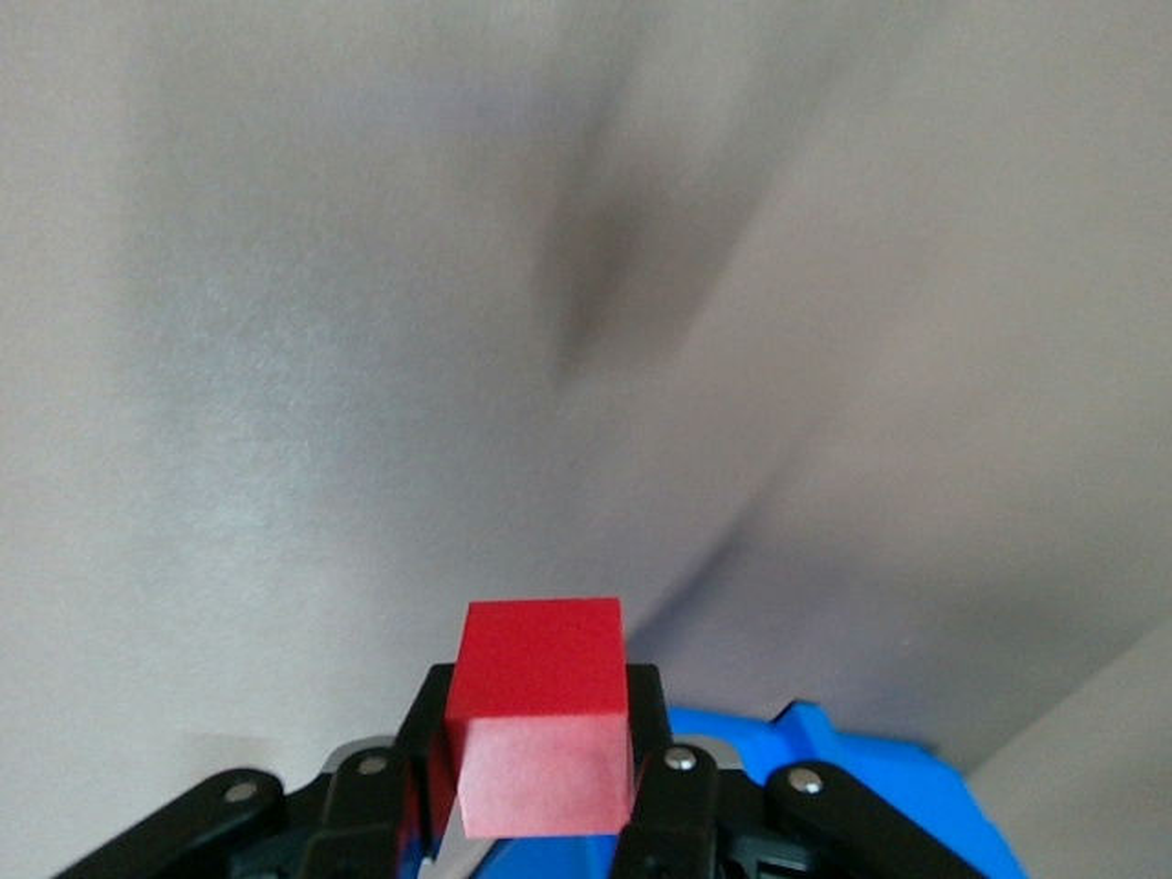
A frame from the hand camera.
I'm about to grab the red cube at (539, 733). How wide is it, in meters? ~0.033 meters.
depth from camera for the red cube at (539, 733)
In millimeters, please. ~131 millimeters.
